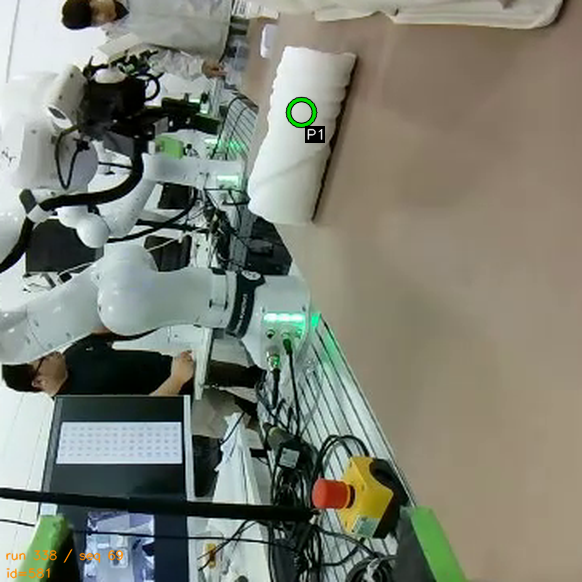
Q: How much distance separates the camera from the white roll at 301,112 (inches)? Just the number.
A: 23.5
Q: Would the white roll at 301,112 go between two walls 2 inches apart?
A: no
